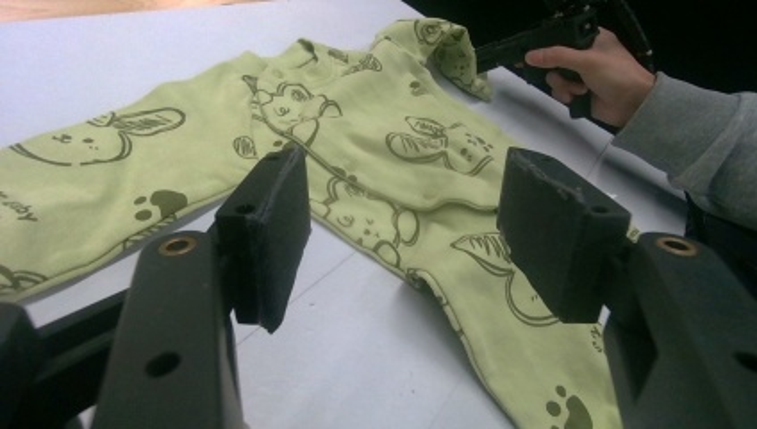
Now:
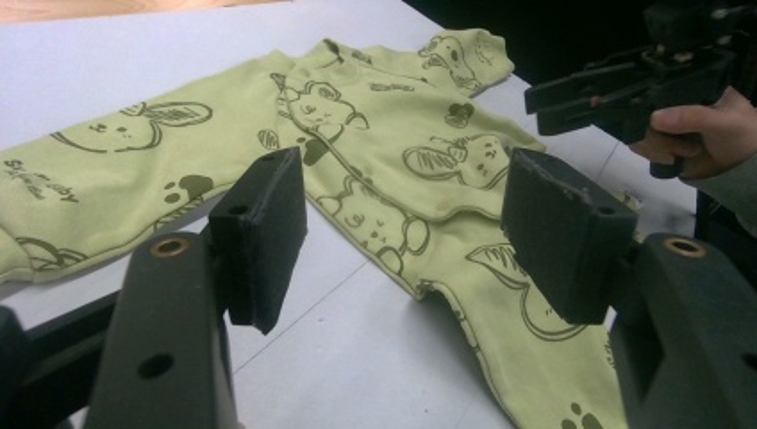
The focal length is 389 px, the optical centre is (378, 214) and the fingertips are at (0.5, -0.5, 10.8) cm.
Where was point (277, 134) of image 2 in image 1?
[253, 140]
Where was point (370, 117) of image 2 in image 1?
[346, 115]
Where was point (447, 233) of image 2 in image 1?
[434, 221]
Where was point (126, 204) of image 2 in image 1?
[92, 221]
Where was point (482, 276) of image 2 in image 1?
[465, 263]
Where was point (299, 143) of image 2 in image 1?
[276, 148]
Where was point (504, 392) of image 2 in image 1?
[489, 374]
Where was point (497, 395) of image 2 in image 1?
[481, 377]
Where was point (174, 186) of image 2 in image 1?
[144, 202]
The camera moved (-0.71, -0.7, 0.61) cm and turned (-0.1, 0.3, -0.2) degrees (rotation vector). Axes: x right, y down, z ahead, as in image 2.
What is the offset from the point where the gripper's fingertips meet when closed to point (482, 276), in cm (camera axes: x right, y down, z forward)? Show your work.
Same point in image 1: (465, 263)
Lens distortion: small, but there's too little parallax to triangulate reliably
Depth by eye ≈ 20.1 cm
Right of the camera = (x − centre x) × depth ÷ focal length = (482 − 378) × 20.1 ÷ 389 = 5.4 cm
Down from the camera = (y − centre y) × depth ÷ focal length = (276 − 214) × 20.1 ÷ 389 = 3.2 cm
From the fingertips = (right, down, depth) − fingertips = (5.4, 3.2, 20.1) − (0.5, -0.5, 10.8) = (4.9, 3.7, 9.3) cm
Between the fingers? no
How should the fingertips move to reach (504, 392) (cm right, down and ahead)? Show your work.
Same point in image 1: (489, 374)
Lens distortion: small
Corrected for the turn = (489, 374) rotated by (0.1, -0.3, 0.2) degrees = (486, 373)
Parallax in y = 373 − 392 = -19 px
Pixels from centre = 373 − 214 = 159 px
Depth = (focal length × move down − pixels from centre × move ahead) ÷ parallax = (389 × (-0.7) − 159 × 0.61) ÷ (-19) = (-272.3 − 96.99) ÷ (-19) = -369.29 ÷ (-19) = 19.4 cm
Right of the camera = (x − centre x) × depth ÷ focal length = (504 − 378) × 19.4 ÷ 389 = 6.3 cm
Down from the camera = (y − centre y) × depth ÷ focal length = (392 − 214) × 19.4 ÷ 389 = 8.9 cm
From the fingertips = (right, down, depth) − fingertips = (6.3, 8.9, 19.4) − (0.5, -0.5, 10.8) = (5.8, 9.4, 8.6) cm
Between the fingers? no
